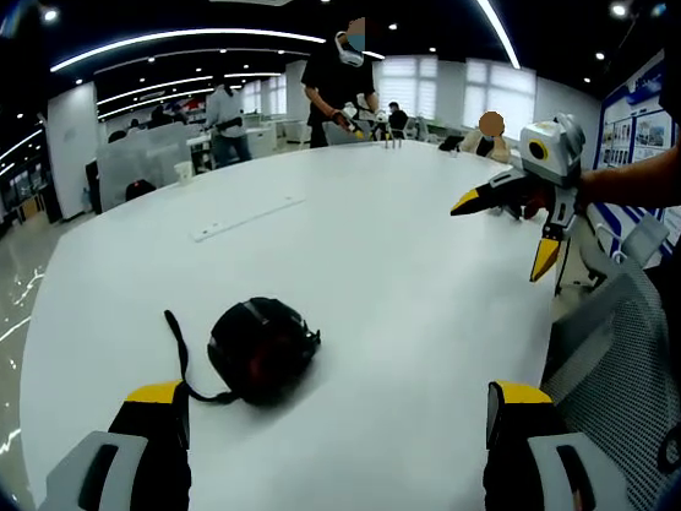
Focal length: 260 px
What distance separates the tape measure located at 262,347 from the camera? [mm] 180 mm
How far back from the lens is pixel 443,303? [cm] 32.9 cm
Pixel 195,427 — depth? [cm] 18.0 cm
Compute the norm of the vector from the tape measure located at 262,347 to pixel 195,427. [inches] 4.9 in
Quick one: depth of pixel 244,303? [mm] 199 mm
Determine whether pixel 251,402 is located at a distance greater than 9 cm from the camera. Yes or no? yes
